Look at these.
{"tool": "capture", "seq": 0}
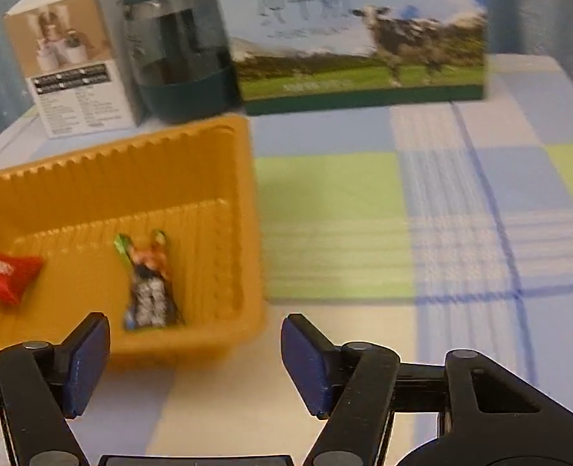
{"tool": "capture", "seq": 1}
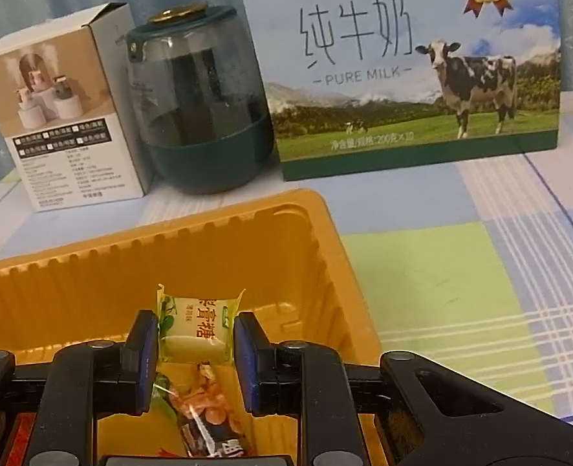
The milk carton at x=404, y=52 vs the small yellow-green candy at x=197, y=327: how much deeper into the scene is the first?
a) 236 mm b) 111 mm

a

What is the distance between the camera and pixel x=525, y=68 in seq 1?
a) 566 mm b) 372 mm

b

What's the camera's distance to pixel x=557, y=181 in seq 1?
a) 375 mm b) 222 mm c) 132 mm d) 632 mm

a

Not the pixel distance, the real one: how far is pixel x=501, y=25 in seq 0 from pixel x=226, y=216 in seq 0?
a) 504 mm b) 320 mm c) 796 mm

a

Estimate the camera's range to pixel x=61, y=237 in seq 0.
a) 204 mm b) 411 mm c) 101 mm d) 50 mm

b

